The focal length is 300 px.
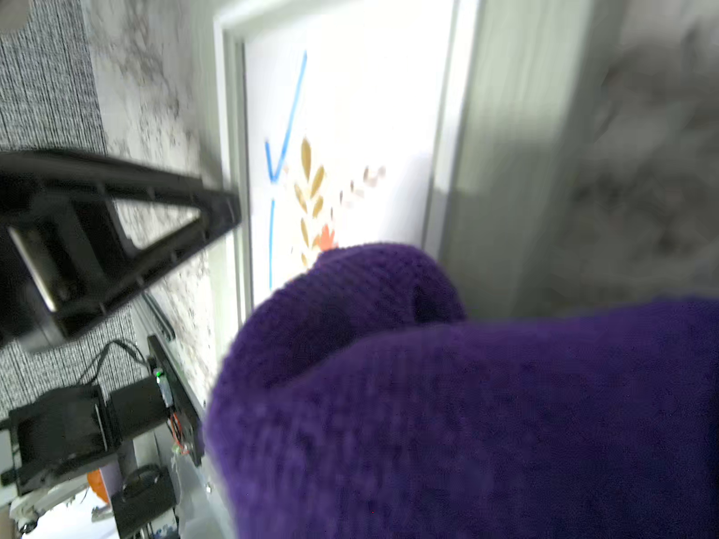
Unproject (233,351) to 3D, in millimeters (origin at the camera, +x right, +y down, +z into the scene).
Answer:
(-24, 15, 58)

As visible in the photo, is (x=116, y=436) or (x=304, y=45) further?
(x=116, y=436)

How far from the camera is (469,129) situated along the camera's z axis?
0.212 ft

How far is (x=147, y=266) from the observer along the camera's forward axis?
0.409ft

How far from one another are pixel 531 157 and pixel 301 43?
8.1 centimetres

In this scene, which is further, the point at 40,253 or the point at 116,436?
the point at 116,436

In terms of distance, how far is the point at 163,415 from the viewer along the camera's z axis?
1.230ft

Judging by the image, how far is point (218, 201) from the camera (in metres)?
0.13

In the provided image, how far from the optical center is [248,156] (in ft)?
0.44

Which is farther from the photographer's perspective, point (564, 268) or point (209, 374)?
point (209, 374)

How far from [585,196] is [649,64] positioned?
0.78 inches

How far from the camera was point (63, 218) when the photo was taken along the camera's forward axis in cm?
10.3

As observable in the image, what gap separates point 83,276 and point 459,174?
0.14m

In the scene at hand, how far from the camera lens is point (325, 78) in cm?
9.3

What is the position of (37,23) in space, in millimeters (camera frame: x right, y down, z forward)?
(-440, -313, 395)

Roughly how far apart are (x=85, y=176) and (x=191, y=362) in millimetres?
253

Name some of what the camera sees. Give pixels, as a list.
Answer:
- purple cloth [492, 419]

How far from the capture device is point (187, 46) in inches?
6.69
